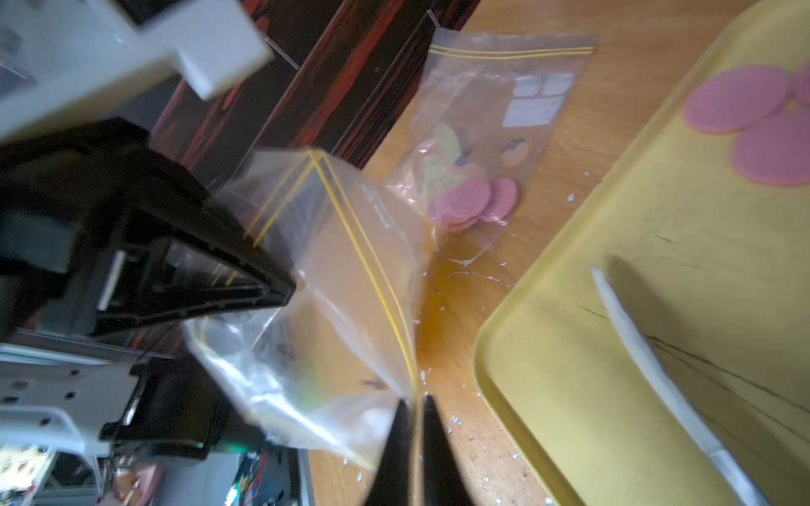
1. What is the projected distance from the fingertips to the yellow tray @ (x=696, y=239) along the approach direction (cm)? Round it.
8 cm
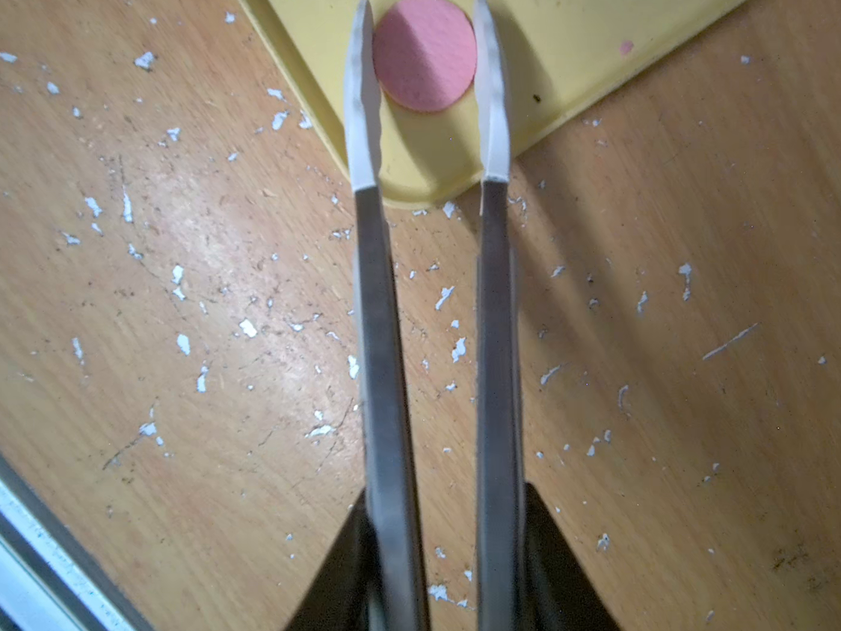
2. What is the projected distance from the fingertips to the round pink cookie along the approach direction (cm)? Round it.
12 cm
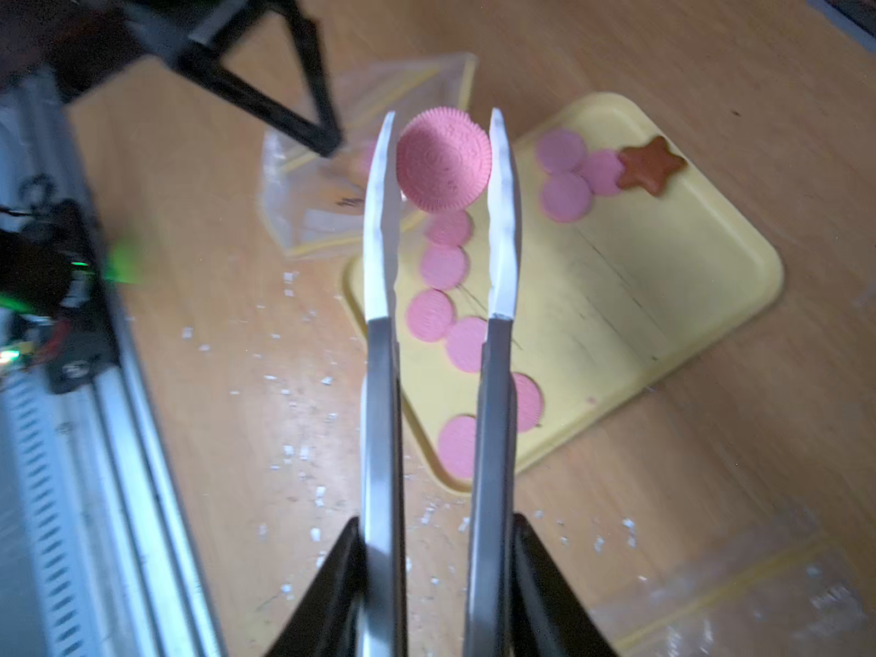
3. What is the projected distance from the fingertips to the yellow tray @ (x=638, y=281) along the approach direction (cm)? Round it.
22 cm
